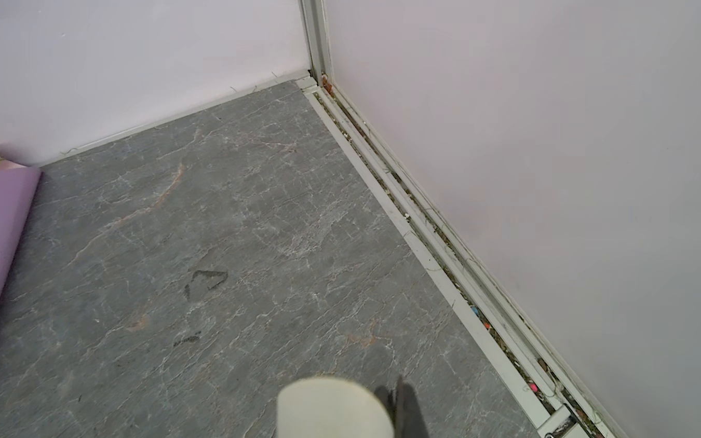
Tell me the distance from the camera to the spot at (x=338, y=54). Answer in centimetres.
I'd estimate 59.5 cm.
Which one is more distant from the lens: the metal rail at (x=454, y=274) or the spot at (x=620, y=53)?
The metal rail at (x=454, y=274) sits farther back.
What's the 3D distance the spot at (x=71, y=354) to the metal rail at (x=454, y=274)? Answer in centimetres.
They're about 43.0 cm apart.
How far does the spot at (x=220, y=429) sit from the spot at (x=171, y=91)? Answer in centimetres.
Best guess: 48.4 cm.
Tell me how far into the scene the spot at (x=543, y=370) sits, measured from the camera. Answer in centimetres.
39.3 cm or so.
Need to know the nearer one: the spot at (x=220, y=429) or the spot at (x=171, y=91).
The spot at (x=220, y=429) sits closer.
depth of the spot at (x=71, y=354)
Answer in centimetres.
About 41.1 cm from the camera.
